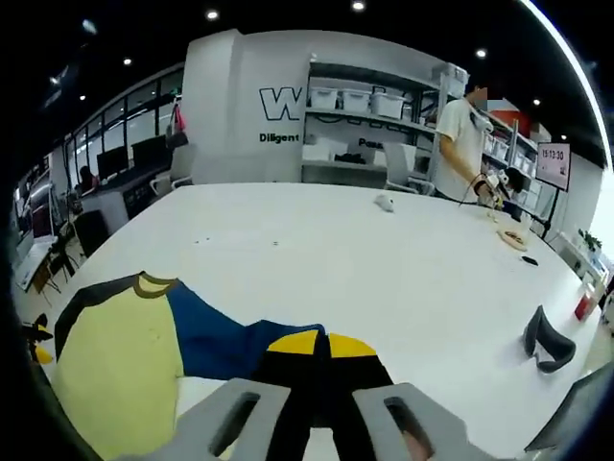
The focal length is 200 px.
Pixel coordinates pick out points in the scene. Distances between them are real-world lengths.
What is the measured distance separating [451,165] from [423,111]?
6.421 ft

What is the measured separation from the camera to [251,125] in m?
2.212

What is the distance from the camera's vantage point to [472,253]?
0.540 metres

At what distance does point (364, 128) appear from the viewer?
231.2 centimetres

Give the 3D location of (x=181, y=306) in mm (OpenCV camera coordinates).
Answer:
(-257, 126, 302)

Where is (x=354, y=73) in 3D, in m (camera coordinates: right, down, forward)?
(0.408, -1.911, 1.718)

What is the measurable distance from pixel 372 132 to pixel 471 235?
2.198 m

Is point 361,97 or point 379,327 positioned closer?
point 379,327

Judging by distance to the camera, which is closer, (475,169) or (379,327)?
(379,327)

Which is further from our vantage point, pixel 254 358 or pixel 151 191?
pixel 151 191

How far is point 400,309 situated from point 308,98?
2101 mm

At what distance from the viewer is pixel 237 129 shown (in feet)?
7.256

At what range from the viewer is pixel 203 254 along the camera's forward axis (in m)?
0.453

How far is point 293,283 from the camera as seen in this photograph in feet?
1.309

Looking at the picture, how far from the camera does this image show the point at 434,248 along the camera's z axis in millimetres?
554

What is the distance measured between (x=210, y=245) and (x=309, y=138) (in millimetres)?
1946

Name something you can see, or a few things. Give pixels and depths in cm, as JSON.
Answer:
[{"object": "blue sleeve", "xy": [216, 336], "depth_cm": 26.8}]

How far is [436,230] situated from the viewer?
658mm
